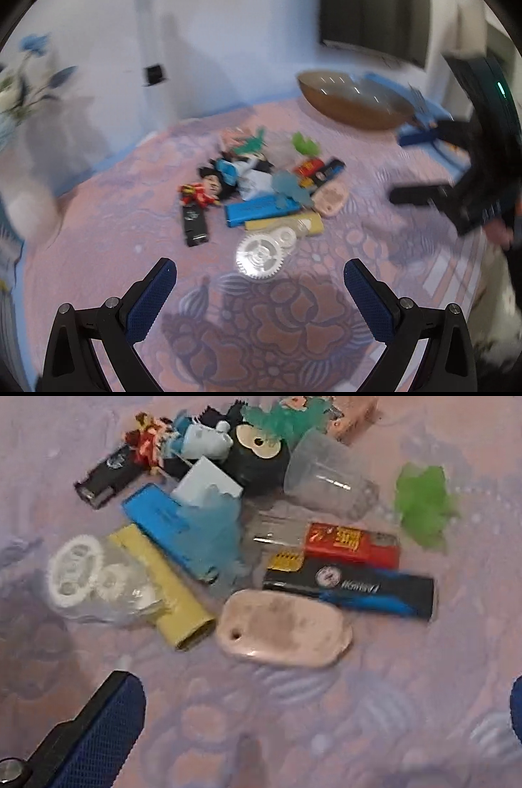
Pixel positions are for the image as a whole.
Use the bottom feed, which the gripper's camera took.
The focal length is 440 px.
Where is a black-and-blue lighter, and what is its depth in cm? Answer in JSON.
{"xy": [355, 591], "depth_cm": 20.1}
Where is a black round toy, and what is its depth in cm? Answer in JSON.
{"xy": [259, 458], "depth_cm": 22.8}
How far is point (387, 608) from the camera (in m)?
0.198
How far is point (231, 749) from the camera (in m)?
0.165
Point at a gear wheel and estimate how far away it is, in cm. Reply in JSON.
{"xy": [77, 572], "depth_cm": 19.7}
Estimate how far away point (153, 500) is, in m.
0.232
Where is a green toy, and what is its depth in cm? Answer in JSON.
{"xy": [426, 500], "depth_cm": 22.9}
